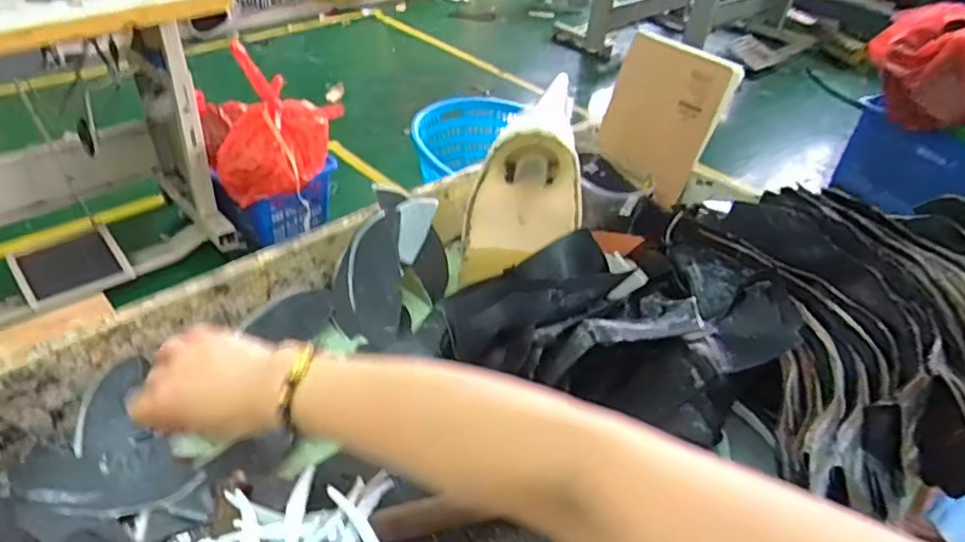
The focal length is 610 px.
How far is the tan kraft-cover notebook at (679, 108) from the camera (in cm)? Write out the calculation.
Edge pixels: (728, 60), (657, 202)
Real span ≈ 19.6 cm
Apparent span = √((728 - 657)² + (202 - 60)²) = 159 px
Depth = focal length · real span / apparent span = 610 · 19.6 / 159 = 75.2 cm
